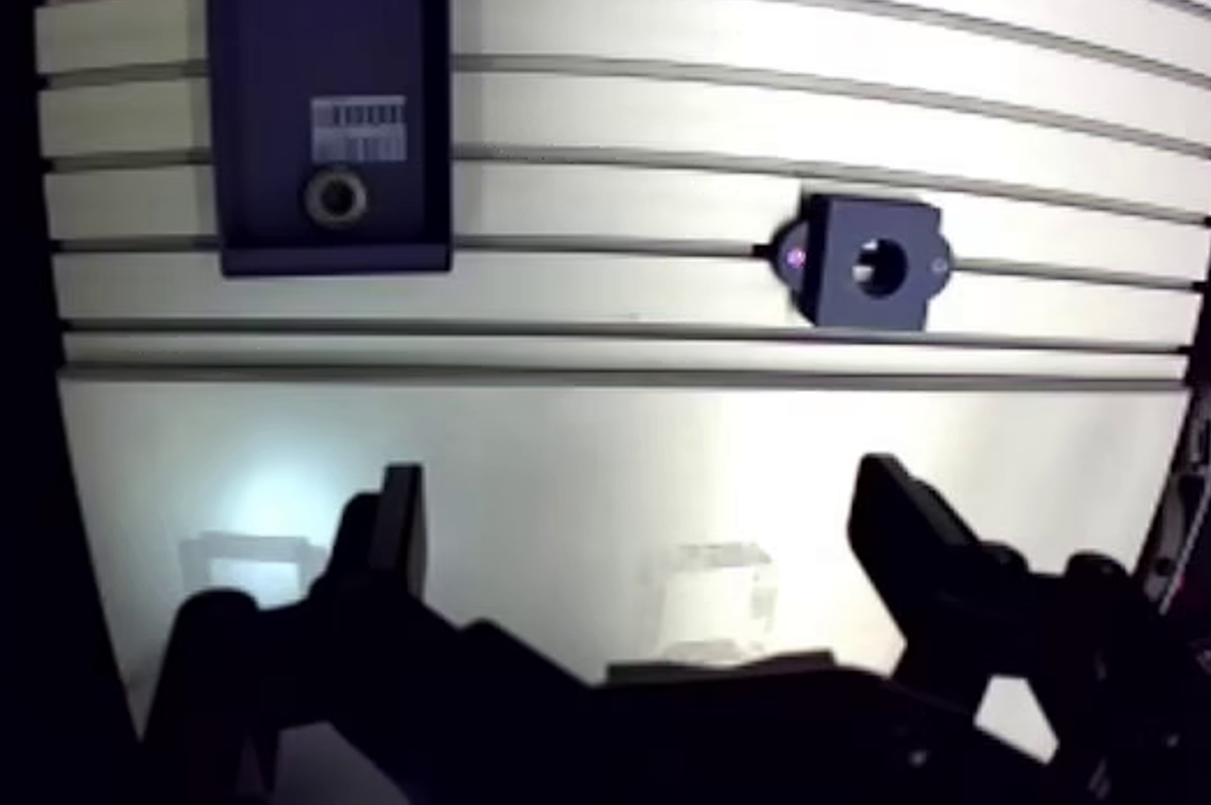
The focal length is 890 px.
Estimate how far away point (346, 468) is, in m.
0.527
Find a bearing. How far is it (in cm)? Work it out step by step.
Pixel: (336, 197)
Opposite edges: (304, 198), (367, 198)
Size in pixels = 367 - 304 = 63 px
Real size ≈ 3.4 cm
Depth = focal length * real size / size in pixels = 890 * 3.4 / 63 = 48.0 cm
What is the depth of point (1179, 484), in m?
0.545
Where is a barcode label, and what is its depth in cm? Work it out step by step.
Pixel: (357, 128)
Opposite edges: (311, 129), (406, 129)
Size in pixels = 406 - 311 = 95 px
Real size ≈ 5.1 cm
Depth = focal length * real size / size in pixels = 890 * 5.1 / 95 = 47.8 cm
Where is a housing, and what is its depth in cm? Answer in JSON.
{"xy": [906, 283], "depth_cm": 47.3}
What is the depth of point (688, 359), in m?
0.516
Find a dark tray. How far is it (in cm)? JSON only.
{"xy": [323, 19], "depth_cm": 43.6}
